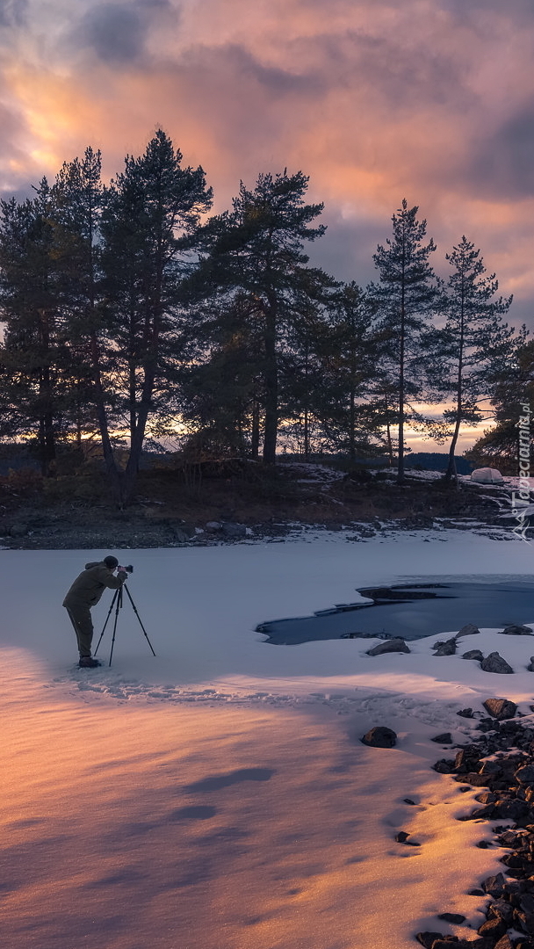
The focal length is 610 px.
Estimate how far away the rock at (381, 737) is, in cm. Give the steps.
Edge pixels: (360, 739), (396, 743)
Real span ≈ 36.1 cm
Span in pixels = √((396 - 360)² + (743 - 739)²) = 36 px
Depth = focal length · real span / span in pixels = 610 · 36.1 / 36 = 611.7 cm
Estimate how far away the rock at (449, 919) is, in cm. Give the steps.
Edge pixels: (437, 915), (465, 920)
Real span ≈ 15.0 cm
Span in pixels = √((465 - 437)² + (920 - 915)²) = 28 px
Depth = focal length · real span / span in pixels = 610 · 15.0 / 28 = 326.8 cm
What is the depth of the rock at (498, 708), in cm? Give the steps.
Edge pixels: (483, 706), (517, 706)
Real span ≈ 37.0 cm
Span in pixels = 517 - 483 = 34 px
Depth = focal length · real span / span in pixels = 610 · 37.0 / 34 = 663.8 cm
